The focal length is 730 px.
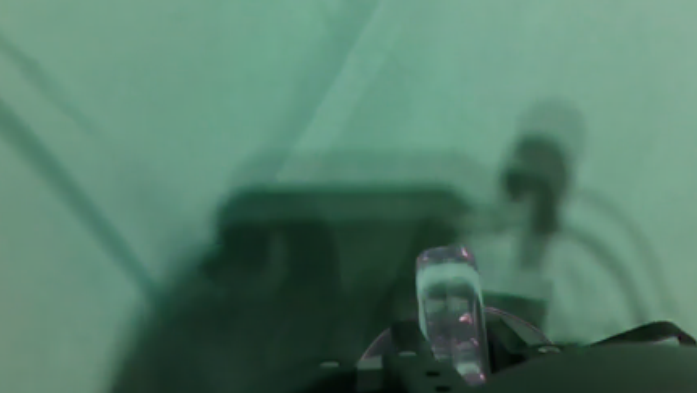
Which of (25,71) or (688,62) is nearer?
(25,71)

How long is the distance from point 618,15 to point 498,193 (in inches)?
3.29

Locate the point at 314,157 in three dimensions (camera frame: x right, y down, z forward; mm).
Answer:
(-14, -15, 290)

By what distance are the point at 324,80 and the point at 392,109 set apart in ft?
0.10

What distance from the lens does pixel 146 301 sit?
0.975 feet

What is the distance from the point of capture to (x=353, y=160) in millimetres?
292

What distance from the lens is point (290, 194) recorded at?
0.29 meters

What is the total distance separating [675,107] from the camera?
299 millimetres

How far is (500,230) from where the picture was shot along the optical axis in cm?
30.4

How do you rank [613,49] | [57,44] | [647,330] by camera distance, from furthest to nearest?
[647,330] → [613,49] → [57,44]

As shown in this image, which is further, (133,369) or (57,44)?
(133,369)

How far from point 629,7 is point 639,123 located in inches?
1.83

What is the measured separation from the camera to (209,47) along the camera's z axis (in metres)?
0.28

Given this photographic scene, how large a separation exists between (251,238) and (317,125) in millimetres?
53

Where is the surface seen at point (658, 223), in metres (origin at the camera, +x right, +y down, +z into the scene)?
(0.129, 0.011, 0.310)

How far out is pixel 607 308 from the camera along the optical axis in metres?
0.32

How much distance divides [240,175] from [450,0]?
0.350ft

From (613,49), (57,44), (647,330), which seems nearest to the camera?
(57,44)

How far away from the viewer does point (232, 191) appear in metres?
0.29

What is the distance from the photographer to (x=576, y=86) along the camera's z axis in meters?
0.29

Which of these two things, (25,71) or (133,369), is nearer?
(25,71)

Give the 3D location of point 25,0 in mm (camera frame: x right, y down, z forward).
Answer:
(-120, -73, 267)

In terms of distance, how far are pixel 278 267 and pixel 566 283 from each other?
121 millimetres
